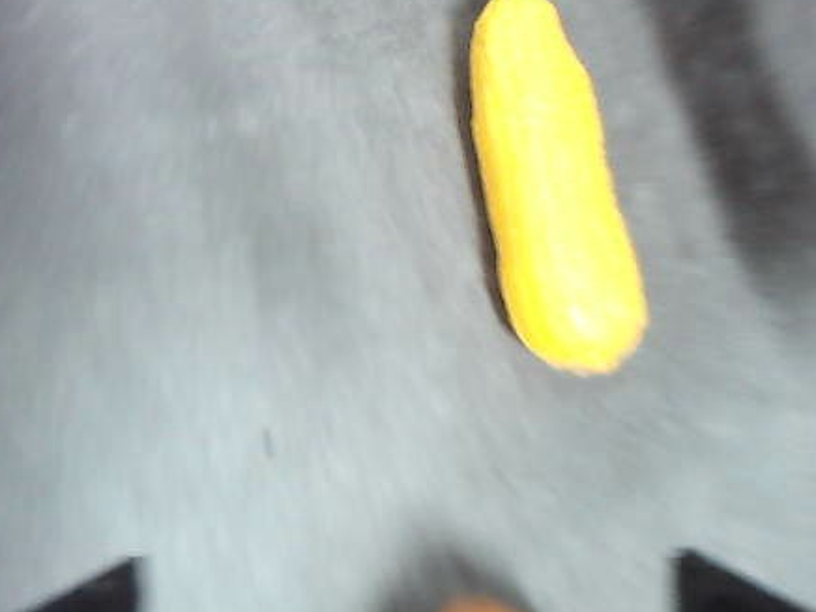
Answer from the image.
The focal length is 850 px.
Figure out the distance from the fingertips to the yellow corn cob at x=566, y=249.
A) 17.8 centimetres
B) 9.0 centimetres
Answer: A
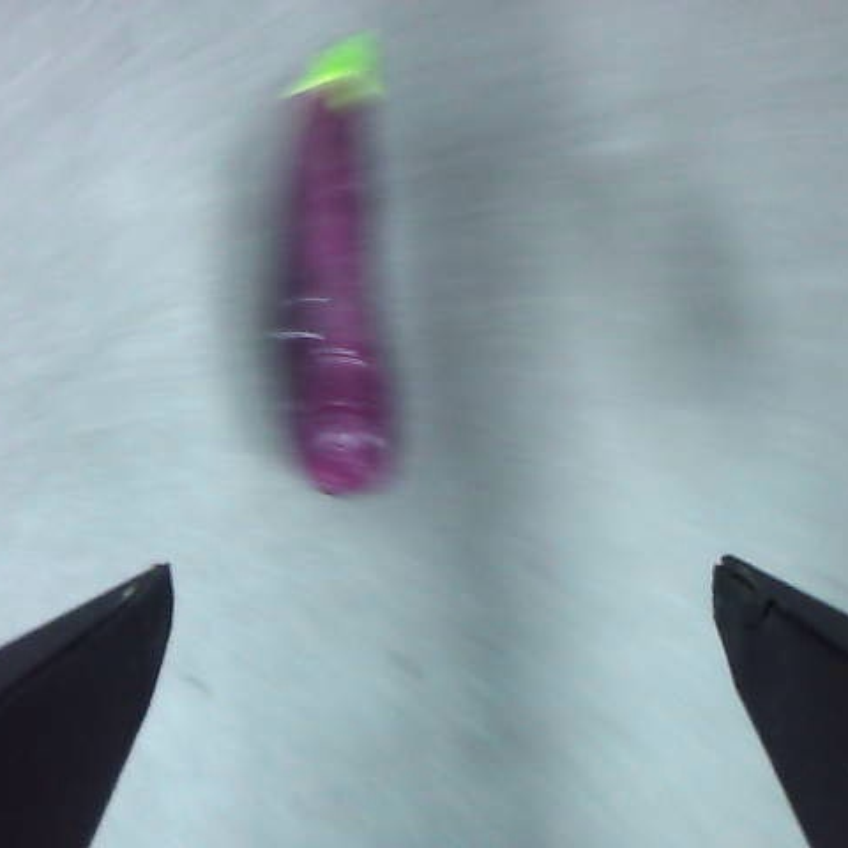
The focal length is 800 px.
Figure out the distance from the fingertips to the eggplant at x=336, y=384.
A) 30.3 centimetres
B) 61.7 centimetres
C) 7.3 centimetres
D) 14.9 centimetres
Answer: D
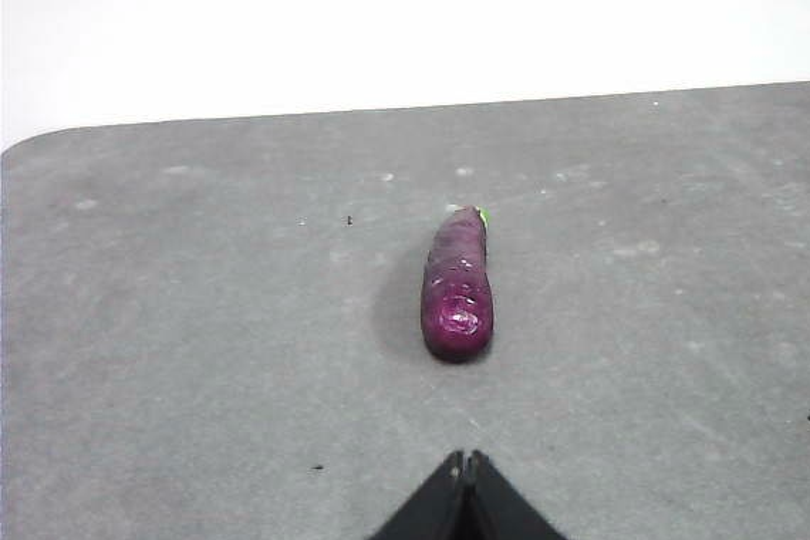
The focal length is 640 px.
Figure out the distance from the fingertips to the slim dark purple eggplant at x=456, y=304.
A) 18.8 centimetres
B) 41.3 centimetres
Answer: A
